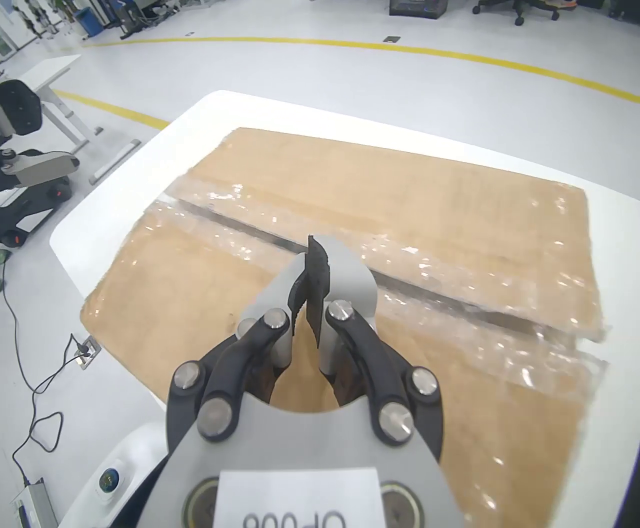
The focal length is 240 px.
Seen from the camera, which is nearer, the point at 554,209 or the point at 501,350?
the point at 501,350

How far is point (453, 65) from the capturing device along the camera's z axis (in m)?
1.51

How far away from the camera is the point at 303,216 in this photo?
18.1 cm

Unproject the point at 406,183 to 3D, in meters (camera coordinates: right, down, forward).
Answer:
(0.074, -0.056, 0.178)

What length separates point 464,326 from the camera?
0.404 feet

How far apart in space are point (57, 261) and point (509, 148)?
258.0 cm

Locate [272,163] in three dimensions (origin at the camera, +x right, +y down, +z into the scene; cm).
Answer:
(-3.4, -8.7, 22.1)

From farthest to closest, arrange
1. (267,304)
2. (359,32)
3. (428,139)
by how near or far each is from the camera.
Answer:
(359,32)
(428,139)
(267,304)

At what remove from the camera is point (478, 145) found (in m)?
1.17

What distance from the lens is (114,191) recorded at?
1.786 feet

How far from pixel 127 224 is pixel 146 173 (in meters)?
0.15

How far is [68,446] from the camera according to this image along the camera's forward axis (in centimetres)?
86.7

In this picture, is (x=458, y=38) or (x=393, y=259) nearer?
(x=393, y=259)

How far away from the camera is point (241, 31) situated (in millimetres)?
2465

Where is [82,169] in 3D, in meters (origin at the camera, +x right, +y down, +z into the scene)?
(-1.732, -0.677, 1.757)

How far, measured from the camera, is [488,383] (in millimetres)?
111

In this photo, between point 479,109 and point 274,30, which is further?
point 274,30

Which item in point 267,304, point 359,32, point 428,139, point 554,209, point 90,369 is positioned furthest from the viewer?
point 359,32

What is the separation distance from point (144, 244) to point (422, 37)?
2.53 metres

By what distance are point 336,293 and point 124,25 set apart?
566.1 centimetres

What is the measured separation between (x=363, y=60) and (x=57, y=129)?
289.3 centimetres

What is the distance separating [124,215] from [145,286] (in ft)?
1.36

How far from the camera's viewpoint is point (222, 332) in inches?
6.12
